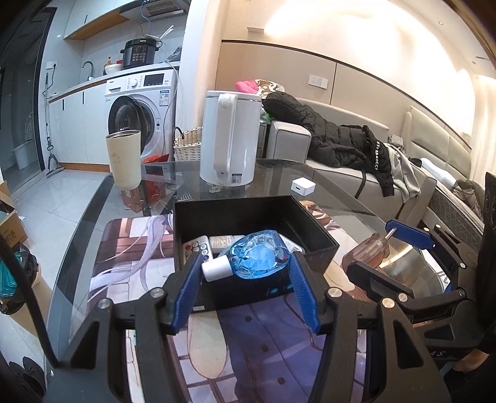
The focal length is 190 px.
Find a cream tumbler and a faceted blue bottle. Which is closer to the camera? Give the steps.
Cream tumbler: pixel (123, 144), depth ≈ 31.9 cm
Faceted blue bottle: pixel (260, 254), depth ≈ 11.8 cm
Comparison: 11.8 < 31.9
Closer to the camera: faceted blue bottle
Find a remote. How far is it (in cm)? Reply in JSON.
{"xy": [200, 245], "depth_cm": 24.8}
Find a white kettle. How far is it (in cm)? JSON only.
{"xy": [231, 115], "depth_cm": 32.2}
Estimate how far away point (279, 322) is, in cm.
18.3
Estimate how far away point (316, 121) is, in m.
1.119
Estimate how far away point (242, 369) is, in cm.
13.2
